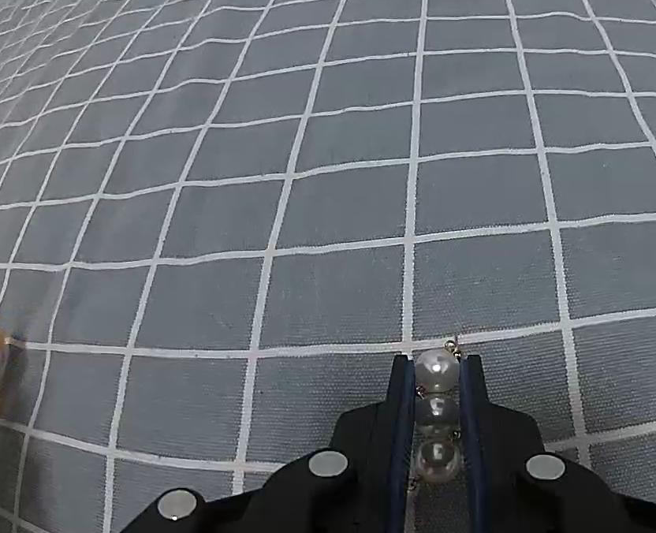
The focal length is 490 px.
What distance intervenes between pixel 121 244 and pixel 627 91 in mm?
230

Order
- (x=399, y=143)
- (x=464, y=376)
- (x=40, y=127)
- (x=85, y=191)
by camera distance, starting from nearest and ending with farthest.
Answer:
(x=464, y=376) → (x=399, y=143) → (x=85, y=191) → (x=40, y=127)

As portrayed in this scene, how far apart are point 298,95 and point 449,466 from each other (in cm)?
17.2

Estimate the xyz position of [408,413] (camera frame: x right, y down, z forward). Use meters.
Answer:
(0.016, 0.031, 0.097)

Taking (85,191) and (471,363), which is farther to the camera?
(85,191)

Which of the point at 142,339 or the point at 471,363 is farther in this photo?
the point at 142,339

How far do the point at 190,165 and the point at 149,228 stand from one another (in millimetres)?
34

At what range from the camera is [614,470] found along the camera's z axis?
107 millimetres

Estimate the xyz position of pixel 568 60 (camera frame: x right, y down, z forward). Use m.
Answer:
(0.110, -0.100, 0.196)

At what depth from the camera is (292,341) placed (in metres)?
0.152

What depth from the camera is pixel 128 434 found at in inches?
5.82

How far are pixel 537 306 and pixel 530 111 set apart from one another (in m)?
0.091

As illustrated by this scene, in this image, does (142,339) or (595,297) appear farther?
(142,339)

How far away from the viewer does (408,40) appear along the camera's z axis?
22.4cm

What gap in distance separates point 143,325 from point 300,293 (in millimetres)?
61

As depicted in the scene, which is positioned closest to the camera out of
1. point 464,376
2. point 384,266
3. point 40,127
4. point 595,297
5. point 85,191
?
point 464,376

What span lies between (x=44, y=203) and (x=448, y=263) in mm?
204

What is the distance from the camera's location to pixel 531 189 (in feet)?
0.525

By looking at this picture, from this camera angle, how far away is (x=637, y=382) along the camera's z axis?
117mm

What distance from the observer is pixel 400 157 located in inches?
7.15

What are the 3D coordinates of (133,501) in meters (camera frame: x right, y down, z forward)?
(-0.066, 0.074, 0.135)

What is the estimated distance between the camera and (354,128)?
19.6cm

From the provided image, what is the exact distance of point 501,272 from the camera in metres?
0.146
